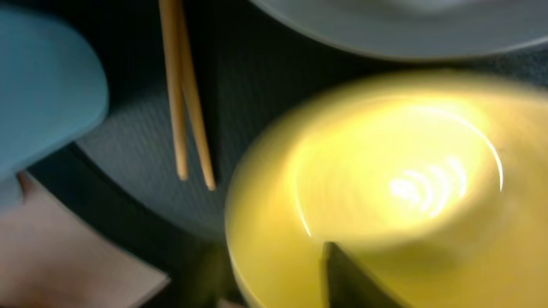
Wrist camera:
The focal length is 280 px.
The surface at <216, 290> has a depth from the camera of 0.085 m.
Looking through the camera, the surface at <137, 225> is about 0.178 m away.
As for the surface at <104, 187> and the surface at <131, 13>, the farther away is the surface at <104, 187>.
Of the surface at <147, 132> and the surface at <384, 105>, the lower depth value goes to the surface at <384, 105>.
